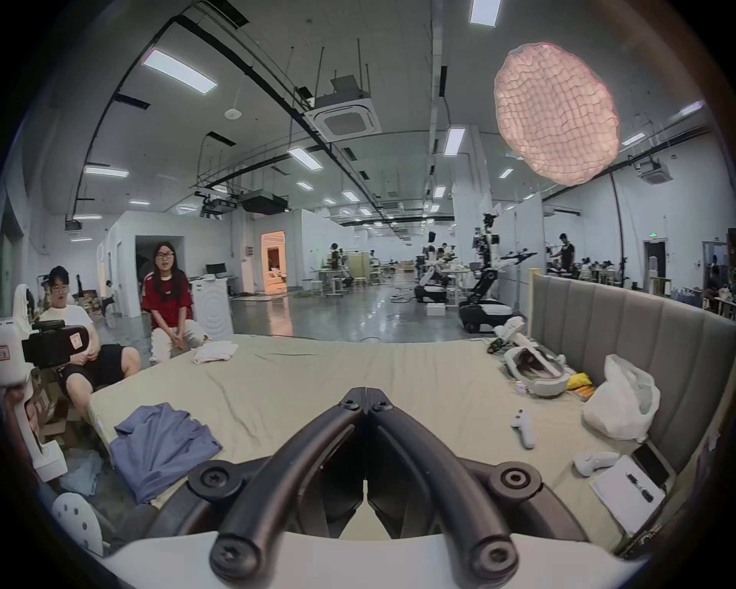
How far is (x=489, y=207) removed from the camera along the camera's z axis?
3342 millimetres

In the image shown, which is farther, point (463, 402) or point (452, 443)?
point (463, 402)

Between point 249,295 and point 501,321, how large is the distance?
7.22m

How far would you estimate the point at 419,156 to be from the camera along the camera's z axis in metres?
6.28

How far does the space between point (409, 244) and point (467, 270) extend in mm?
3899

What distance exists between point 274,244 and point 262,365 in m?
7.35

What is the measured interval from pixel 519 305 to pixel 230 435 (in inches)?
148.68

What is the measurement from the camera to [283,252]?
7257mm

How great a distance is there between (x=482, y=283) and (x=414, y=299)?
2.44m

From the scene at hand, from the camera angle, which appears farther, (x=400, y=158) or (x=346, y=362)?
(x=400, y=158)

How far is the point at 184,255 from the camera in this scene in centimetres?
510.8

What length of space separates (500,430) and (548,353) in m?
0.57

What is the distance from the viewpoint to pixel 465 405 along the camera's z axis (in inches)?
22.39

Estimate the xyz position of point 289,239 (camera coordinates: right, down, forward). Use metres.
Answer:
(-2.734, -1.935, 7.075)

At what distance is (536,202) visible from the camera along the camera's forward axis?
2.05 m

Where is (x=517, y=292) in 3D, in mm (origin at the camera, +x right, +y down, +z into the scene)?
(2429, -36, 3009)

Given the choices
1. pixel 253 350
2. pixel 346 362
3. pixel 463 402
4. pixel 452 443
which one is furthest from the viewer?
pixel 253 350

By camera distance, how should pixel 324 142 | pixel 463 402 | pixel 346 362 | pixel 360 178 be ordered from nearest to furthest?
pixel 463 402
pixel 346 362
pixel 324 142
pixel 360 178

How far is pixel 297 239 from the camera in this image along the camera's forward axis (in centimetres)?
702.3

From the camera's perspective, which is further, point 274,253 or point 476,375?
point 274,253

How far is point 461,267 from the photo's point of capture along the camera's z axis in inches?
153.09

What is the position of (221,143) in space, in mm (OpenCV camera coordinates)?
(-4502, -4664, 4605)

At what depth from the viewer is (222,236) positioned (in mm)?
6556
